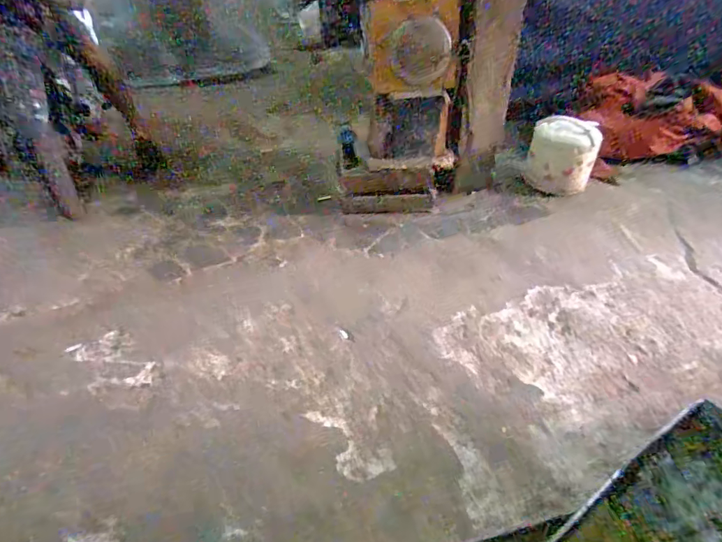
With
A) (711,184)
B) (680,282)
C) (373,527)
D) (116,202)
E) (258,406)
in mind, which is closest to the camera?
(373,527)

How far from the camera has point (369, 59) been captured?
171.3 cm

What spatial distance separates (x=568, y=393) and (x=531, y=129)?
46.83 inches

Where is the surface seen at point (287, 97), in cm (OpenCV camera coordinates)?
(-30.7, -72.3, 193.9)

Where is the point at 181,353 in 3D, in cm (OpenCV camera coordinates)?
(-49.2, 22.4, 127.2)

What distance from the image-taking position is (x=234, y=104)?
197.0 centimetres

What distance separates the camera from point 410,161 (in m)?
1.797

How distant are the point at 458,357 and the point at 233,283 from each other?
0.756m

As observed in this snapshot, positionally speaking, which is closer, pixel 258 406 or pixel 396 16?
pixel 258 406

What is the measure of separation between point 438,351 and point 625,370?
0.476m

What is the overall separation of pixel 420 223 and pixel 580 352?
2.490ft

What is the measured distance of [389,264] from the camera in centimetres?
155.6

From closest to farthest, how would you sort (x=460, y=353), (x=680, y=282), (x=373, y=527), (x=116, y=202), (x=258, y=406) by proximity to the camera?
(x=373, y=527) < (x=258, y=406) < (x=460, y=353) < (x=680, y=282) < (x=116, y=202)

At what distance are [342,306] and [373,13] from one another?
1.034 meters

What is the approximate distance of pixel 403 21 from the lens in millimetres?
1579

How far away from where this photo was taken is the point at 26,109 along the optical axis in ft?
5.122

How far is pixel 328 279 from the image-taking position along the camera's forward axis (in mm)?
1485

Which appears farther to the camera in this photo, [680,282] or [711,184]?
[711,184]

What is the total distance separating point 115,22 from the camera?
172.6 centimetres

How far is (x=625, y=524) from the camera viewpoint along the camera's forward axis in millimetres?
763

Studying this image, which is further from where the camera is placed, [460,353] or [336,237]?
[336,237]

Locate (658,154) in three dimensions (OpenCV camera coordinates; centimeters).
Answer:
(128.5, -50.6, 201.1)

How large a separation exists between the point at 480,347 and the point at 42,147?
158.8 centimetres
